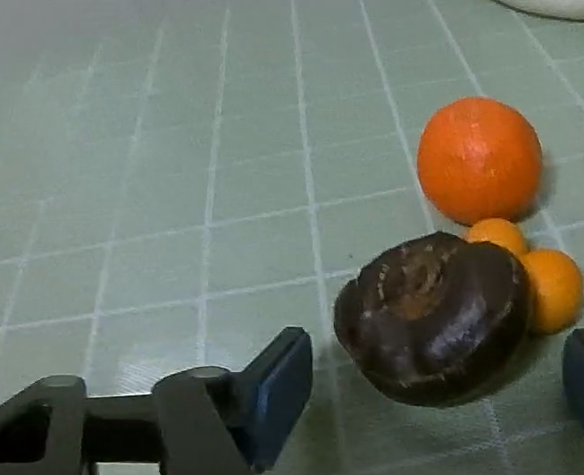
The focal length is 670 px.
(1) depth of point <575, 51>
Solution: 27.8 cm
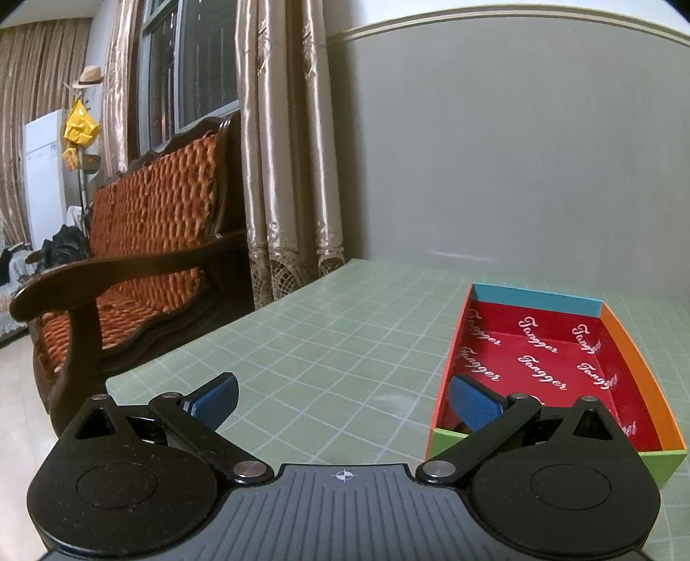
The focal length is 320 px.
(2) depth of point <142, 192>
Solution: 103.1 cm
